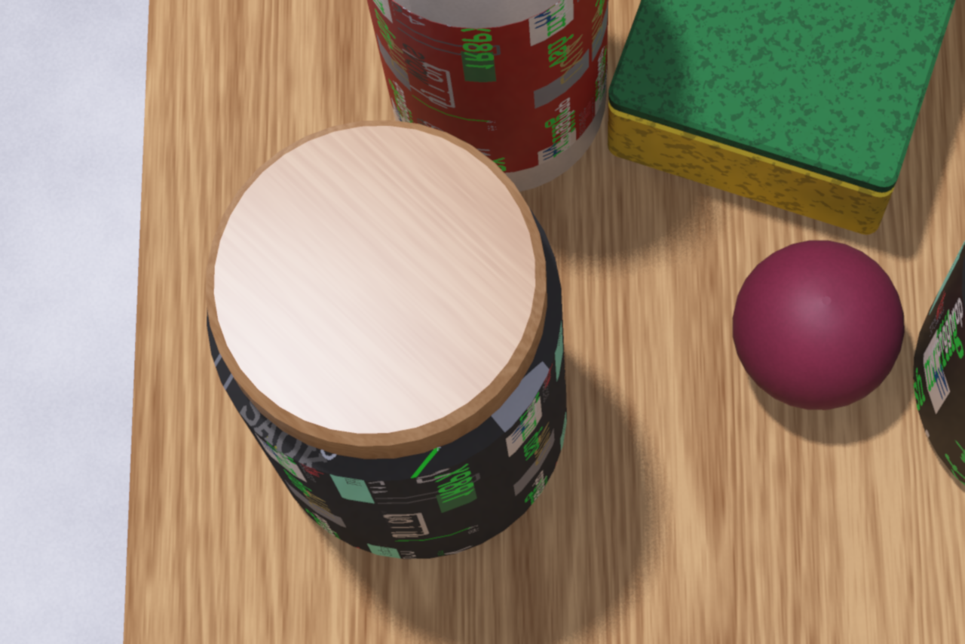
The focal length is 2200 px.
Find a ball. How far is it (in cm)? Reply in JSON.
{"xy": [818, 325], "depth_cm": 49.4}
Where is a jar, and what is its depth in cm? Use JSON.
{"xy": [392, 335], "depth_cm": 42.1}
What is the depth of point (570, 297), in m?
0.539
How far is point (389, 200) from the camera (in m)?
0.428
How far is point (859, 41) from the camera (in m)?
0.514
